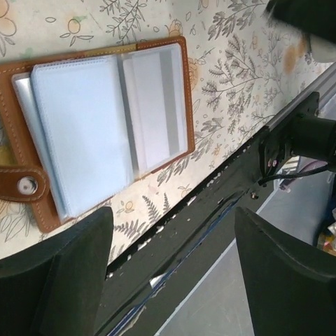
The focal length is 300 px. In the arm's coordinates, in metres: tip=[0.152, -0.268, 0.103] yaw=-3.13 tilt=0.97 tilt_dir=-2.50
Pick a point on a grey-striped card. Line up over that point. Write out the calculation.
Grey-striped card: pixel (157, 97)
Going straight down, the gripper lands at: (84, 171)
Error right in the picture ~ 0.071 m
Error up in the picture ~ 0.040 m
Picture right, in the arm's axes = (cos(yaw), sin(yaw)) = (cos(-3.13), sin(-3.13)) = (-1.000, -0.012)
Picture up, in the arm's axes = (-sin(yaw), cos(yaw)) = (0.012, -1.000)
Move = error right * picture right + error up * picture up = 0.071 * (-1.000, -0.012) + 0.040 * (0.012, -1.000) = (-0.071, -0.041) m
Target = tip + move = (0.152, -0.268) + (-0.071, -0.041) = (0.081, -0.309) m
Length of the move = sqrt((-0.071)**2 + (-0.041)**2) = 0.082 m
Lined up before the move (within 0.02 m)? 0.082 >= 0.02, so no
